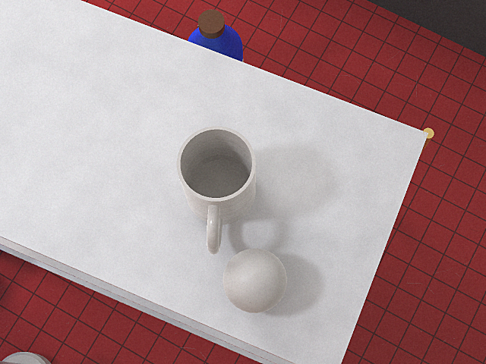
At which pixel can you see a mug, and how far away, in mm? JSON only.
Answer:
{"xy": [217, 175], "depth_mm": 706}

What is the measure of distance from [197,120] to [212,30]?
15.0 cm

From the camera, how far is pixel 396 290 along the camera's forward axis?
963mm

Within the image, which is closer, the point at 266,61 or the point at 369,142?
the point at 369,142

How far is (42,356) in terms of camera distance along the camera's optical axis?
941mm

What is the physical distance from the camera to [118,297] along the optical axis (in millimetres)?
953

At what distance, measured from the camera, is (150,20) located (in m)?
1.078

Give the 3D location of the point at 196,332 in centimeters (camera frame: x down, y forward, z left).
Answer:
(19.1, 93.9, 5.9)

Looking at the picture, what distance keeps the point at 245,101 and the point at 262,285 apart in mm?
199

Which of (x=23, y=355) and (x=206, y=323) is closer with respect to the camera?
(x=206, y=323)

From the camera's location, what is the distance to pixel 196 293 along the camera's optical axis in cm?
67.9

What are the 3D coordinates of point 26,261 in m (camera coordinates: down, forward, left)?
(0.105, 0.977, 0.285)

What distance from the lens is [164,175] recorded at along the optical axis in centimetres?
71.1

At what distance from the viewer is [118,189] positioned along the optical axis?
0.708m

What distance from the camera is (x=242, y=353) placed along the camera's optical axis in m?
0.931

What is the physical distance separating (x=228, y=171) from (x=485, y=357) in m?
0.460

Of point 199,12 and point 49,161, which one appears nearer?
point 49,161

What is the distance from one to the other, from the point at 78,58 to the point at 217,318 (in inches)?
11.68
